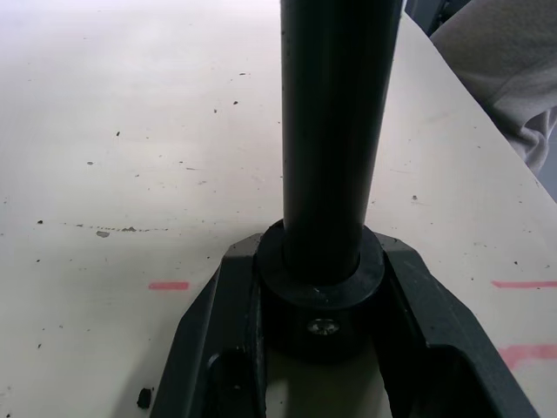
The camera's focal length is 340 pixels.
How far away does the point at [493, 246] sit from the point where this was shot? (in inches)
Around 4.4 in.
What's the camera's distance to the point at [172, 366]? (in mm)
Around 58 mm.
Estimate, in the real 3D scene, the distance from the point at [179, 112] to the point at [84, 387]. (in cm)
Around 12.2 cm.
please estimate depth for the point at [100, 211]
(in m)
Around 0.119 m.
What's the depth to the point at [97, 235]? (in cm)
Around 11.1 cm.
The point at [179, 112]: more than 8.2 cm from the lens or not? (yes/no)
Yes.
